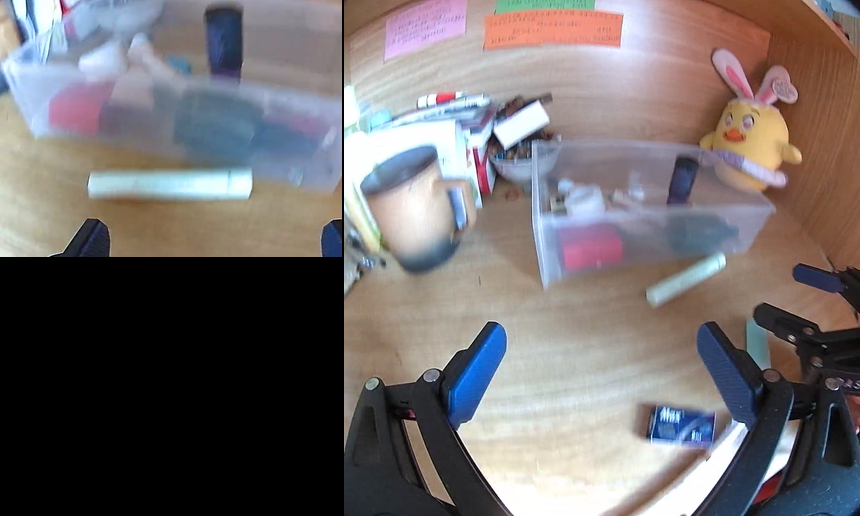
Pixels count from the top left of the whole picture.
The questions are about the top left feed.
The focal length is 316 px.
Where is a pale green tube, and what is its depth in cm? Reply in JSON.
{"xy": [171, 185], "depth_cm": 19.6}
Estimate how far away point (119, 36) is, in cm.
34.4
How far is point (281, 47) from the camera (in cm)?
29.8
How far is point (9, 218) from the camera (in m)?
0.191
